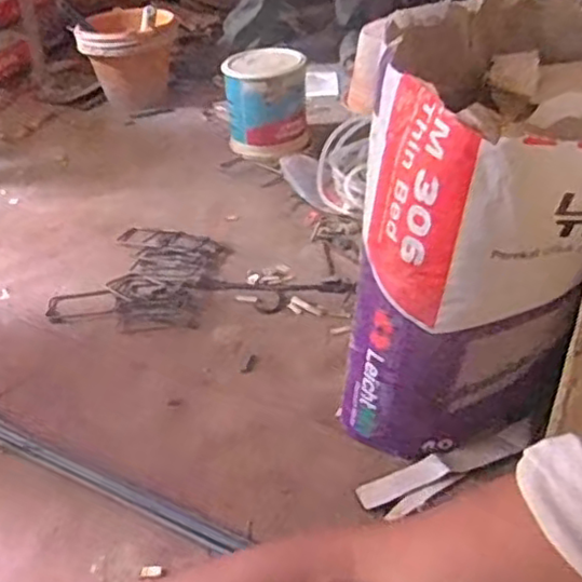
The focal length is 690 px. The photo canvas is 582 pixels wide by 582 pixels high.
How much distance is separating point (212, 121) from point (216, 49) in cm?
42.3

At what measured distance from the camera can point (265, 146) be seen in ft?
5.154

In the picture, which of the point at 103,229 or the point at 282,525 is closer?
the point at 282,525

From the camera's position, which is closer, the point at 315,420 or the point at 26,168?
the point at 315,420

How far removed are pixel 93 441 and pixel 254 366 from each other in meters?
0.253

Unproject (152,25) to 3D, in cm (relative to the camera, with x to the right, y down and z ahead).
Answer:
(-36.5, -69.1, 177.8)

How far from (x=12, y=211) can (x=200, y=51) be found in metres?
0.885

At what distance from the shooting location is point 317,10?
2.424 m

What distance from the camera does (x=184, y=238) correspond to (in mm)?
1268

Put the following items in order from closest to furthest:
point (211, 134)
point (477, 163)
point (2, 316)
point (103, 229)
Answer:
point (477, 163) < point (2, 316) < point (103, 229) < point (211, 134)

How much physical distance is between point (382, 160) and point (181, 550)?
46.6 cm

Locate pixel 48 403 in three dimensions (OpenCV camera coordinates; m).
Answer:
(-0.344, 0.158, 0.934)

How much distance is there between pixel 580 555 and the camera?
0.870 ft

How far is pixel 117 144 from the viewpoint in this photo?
5.857ft

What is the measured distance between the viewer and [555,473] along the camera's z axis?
0.951 ft

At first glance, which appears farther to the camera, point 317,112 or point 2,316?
point 317,112

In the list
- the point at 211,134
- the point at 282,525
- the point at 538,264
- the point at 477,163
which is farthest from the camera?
the point at 211,134

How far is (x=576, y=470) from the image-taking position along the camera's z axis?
0.937 feet

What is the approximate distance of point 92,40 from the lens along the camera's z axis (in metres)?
1.751

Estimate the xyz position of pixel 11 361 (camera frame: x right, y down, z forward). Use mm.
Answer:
(-431, 108, 1012)

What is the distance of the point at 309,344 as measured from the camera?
1.021 meters

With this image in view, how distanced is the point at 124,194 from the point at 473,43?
93.4cm

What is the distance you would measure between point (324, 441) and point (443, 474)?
14.9cm
